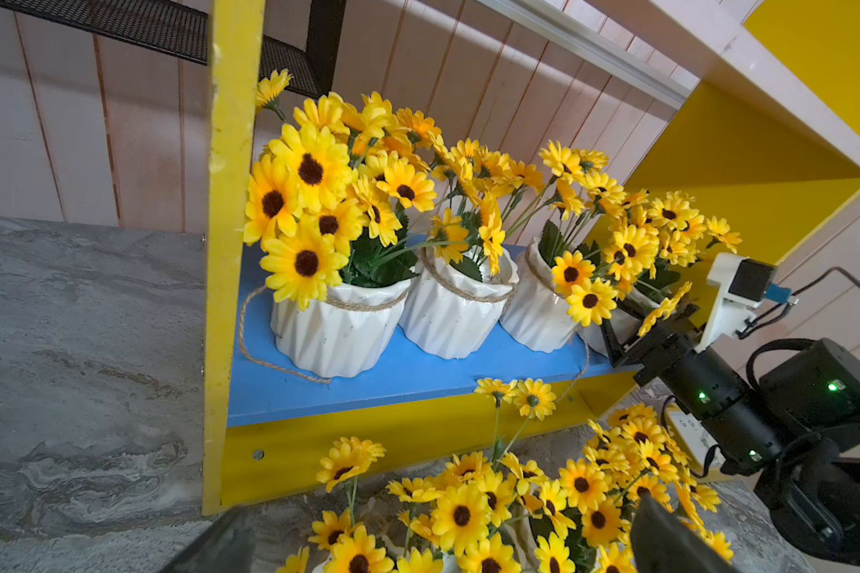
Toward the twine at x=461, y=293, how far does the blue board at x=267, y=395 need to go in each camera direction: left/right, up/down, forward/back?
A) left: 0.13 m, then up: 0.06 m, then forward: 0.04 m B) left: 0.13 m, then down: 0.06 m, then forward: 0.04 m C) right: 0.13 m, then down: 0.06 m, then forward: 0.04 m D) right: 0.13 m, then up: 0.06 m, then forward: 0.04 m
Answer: D
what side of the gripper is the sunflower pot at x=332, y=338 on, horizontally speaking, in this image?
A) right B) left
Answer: B
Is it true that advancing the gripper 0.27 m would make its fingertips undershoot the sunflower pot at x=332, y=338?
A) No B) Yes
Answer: A
